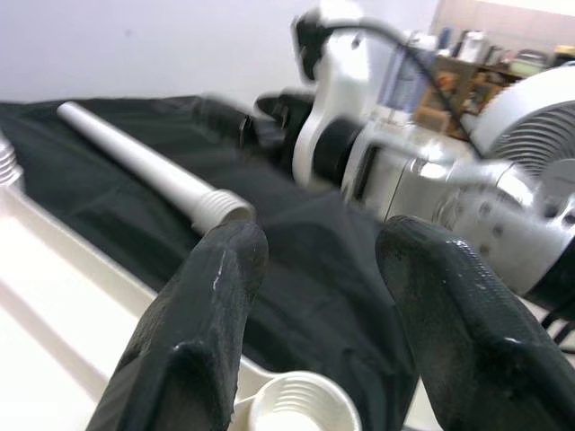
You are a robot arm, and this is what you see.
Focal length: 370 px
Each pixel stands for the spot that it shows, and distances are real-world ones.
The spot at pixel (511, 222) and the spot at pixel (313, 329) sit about 17 cm from each other.
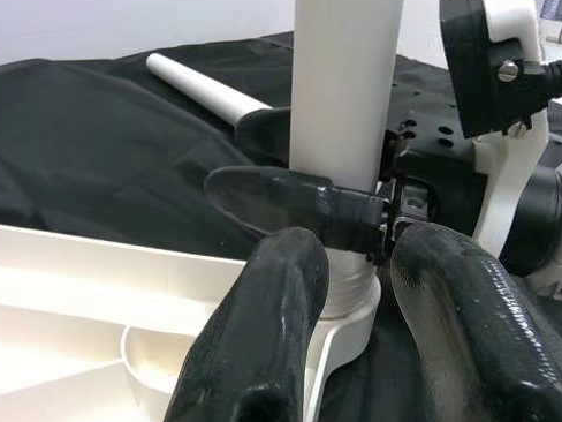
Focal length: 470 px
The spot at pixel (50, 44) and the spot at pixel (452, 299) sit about 62 cm from each other.
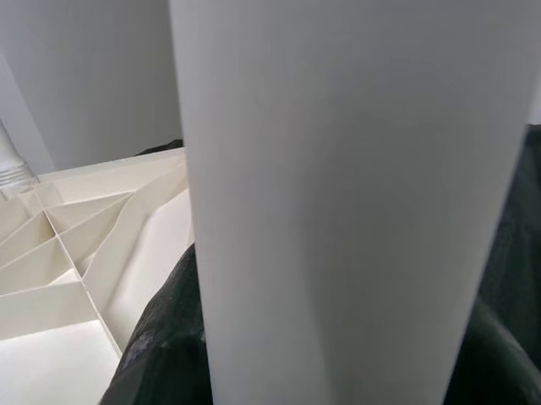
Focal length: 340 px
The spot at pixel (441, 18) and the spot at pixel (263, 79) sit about 2 cm from each other.
